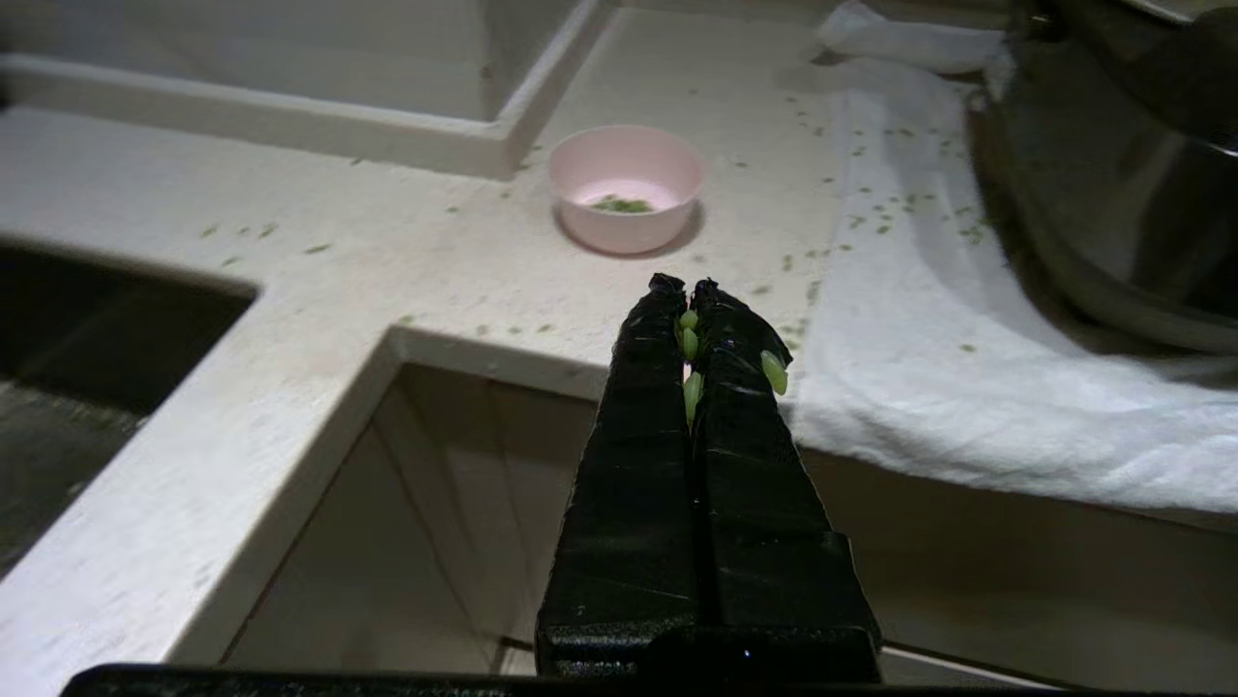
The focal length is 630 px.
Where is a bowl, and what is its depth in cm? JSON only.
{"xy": [625, 166], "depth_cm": 51.2}
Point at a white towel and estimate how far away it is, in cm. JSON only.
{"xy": [969, 388], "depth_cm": 38.5}
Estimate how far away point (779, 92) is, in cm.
64.0
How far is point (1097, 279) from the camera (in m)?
0.382
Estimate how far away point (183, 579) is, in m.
0.300
